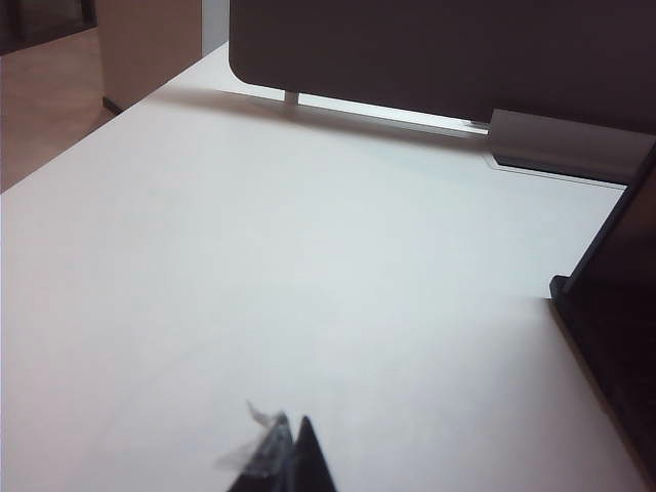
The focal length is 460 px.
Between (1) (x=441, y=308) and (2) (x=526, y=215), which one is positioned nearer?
(1) (x=441, y=308)

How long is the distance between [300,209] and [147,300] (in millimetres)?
188

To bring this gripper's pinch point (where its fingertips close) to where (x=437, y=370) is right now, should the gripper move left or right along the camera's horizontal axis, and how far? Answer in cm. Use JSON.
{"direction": "right", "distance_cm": 7.5}

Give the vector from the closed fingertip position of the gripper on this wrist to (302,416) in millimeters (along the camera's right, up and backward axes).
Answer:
(-10, -57, -166)

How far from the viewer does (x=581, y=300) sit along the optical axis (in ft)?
1.183

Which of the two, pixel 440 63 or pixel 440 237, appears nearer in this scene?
pixel 440 237

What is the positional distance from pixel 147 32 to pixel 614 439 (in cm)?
233.7

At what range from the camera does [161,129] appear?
0.590m

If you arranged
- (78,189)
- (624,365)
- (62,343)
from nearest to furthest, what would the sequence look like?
1. (62,343)
2. (624,365)
3. (78,189)

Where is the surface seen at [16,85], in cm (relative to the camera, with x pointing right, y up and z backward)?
(-199.9, 101.2, -290.9)

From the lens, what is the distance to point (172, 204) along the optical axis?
0.439 metres

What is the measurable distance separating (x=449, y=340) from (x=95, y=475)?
0.747 ft

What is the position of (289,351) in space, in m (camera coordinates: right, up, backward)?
(-0.031, -0.068, -0.302)

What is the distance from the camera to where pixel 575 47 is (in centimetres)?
67.0

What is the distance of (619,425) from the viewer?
0.947 ft

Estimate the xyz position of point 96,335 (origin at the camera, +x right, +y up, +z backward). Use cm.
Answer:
(-14.9, -5.5, -29.1)

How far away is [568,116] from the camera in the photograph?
2.398ft

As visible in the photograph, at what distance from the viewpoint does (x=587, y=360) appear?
0.326m

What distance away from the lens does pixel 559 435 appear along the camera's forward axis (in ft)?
0.906

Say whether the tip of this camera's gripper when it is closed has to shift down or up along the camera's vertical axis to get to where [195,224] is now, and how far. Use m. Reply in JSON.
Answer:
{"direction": "up", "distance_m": 0.058}

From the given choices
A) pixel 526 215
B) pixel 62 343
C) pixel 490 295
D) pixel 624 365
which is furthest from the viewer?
pixel 526 215

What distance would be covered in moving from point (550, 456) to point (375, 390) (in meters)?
0.103

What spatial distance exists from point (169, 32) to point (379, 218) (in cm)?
187.0

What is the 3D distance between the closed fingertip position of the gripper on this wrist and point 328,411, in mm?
181

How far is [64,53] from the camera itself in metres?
3.650

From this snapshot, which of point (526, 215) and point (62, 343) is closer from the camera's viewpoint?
point (62, 343)

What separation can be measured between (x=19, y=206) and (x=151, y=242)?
123mm
